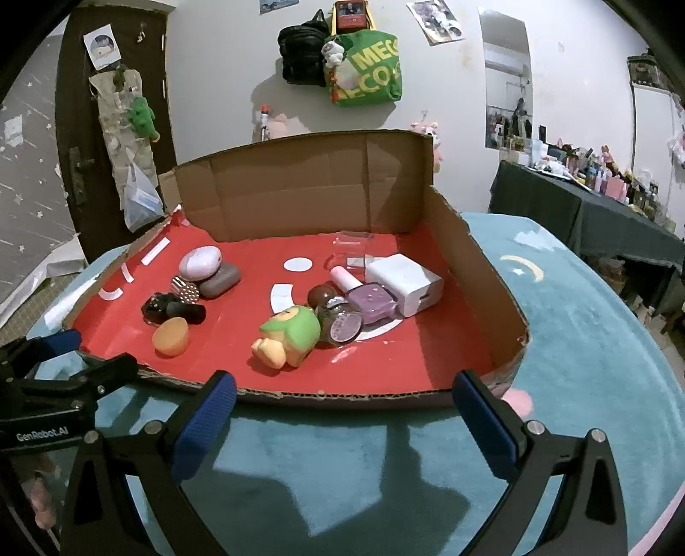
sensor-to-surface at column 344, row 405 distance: 130 mm
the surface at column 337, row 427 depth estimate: 143 mm
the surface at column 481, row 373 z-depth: 140 mm
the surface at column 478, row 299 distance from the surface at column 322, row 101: 1284 mm
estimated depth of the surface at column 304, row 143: 278 mm
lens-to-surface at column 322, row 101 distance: 1004 mm
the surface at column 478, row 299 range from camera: 157 mm
